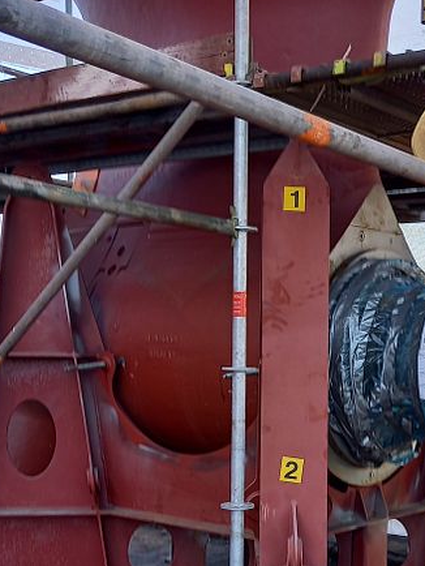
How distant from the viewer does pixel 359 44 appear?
4830mm

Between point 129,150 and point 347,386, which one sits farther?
point 129,150

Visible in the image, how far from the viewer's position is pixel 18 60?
36.7 feet

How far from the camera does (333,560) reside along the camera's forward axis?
5.81 metres

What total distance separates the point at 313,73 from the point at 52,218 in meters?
2.03

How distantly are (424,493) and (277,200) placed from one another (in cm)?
237

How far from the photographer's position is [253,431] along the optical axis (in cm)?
436

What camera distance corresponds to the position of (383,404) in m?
4.14

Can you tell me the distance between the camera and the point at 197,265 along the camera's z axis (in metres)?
4.94

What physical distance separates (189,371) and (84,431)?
73 cm

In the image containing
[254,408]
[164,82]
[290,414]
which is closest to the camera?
[164,82]

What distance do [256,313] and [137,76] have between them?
2725 mm

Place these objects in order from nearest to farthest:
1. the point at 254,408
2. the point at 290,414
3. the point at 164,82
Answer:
the point at 164,82, the point at 290,414, the point at 254,408

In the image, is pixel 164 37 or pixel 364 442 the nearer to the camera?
pixel 364 442

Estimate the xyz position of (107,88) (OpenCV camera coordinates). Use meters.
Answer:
(-0.45, -0.84, 4.15)

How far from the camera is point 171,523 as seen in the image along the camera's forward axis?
4737 millimetres

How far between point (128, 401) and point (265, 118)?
314 cm

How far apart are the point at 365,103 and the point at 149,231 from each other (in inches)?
57.2

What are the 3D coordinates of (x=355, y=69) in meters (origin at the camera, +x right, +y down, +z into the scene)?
(0.57, -0.83, 3.64)

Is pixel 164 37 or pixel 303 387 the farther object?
pixel 164 37

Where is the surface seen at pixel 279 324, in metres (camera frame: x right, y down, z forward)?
(0.29, 0.18, 3.83)

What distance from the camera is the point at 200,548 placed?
503cm

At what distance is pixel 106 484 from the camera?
5061mm
